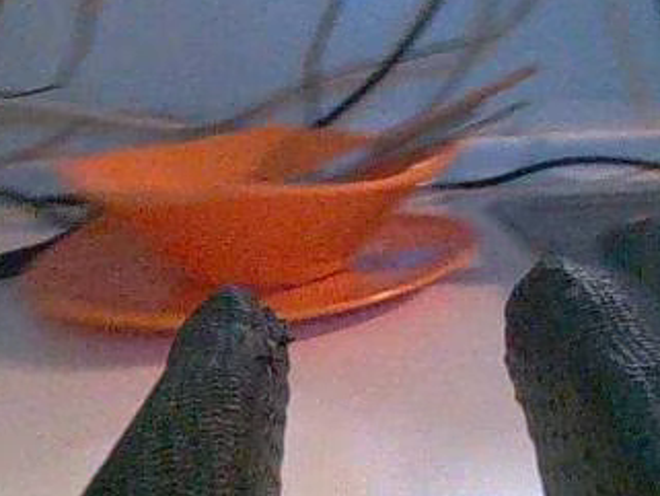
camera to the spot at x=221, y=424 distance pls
Looks like 7.3 cm.
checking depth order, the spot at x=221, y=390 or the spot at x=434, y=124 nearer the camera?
It looks like the spot at x=221, y=390 is nearer.
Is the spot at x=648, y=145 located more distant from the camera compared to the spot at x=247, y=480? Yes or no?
Yes.
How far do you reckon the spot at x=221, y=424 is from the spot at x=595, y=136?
I'd say 57.8 cm.
